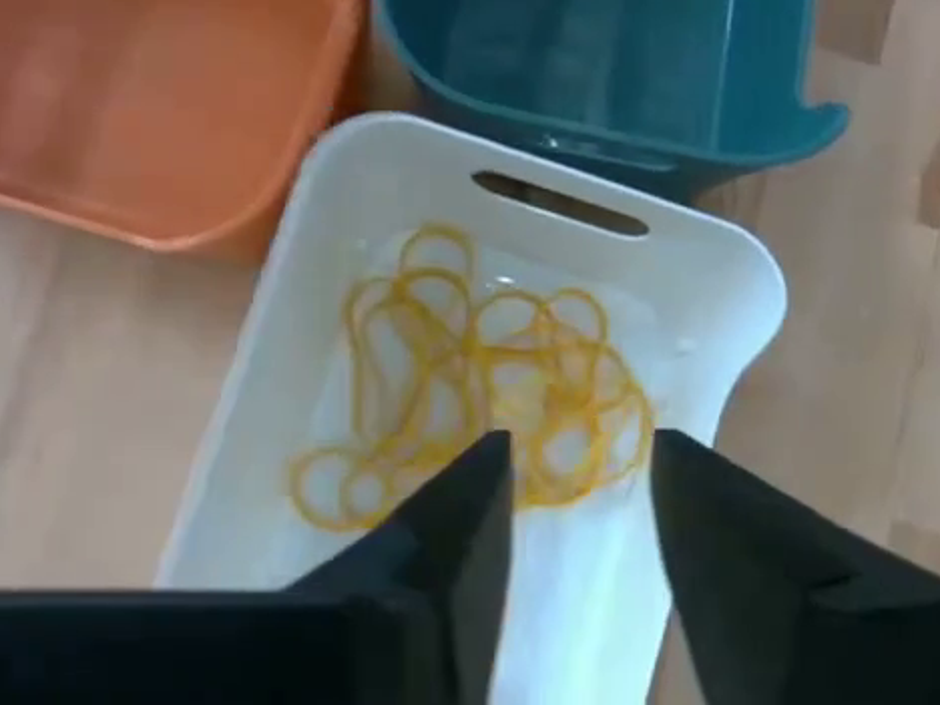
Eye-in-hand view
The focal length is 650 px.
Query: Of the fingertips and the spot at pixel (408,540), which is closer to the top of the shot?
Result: the fingertips
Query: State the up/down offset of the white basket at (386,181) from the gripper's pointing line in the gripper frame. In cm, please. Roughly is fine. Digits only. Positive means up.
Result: +4
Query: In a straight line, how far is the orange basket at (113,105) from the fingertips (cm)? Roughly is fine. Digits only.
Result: 24
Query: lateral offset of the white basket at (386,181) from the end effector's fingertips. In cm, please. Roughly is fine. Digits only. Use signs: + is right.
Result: -6
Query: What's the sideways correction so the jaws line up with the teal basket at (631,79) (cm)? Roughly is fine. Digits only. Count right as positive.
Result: +3
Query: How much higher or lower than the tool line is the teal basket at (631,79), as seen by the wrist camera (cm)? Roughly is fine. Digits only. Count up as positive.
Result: +7
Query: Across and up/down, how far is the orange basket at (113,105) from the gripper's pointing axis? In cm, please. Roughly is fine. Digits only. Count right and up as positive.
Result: [-17, +6]
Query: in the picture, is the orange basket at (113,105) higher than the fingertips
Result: yes
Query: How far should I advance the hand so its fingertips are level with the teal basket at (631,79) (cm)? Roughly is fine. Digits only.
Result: 20
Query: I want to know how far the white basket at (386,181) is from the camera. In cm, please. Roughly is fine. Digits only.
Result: 20
